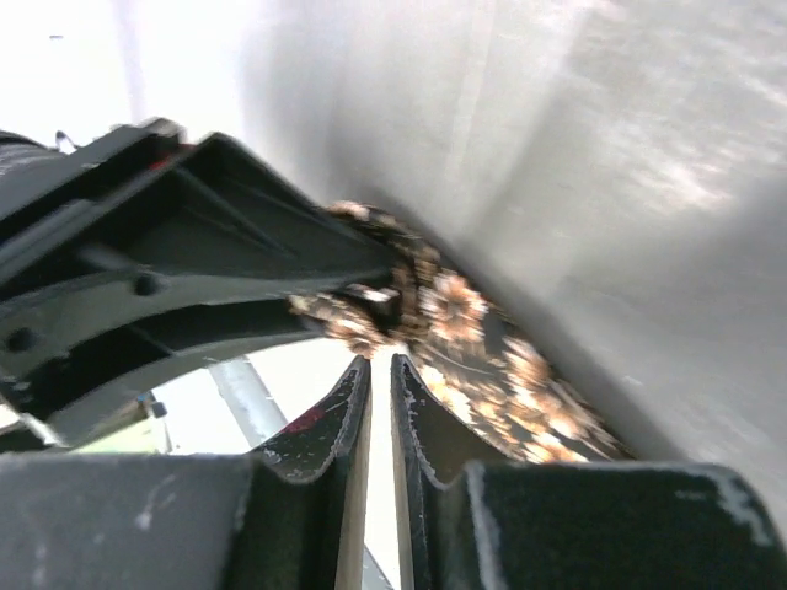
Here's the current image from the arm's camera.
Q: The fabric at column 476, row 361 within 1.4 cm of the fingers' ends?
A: No.
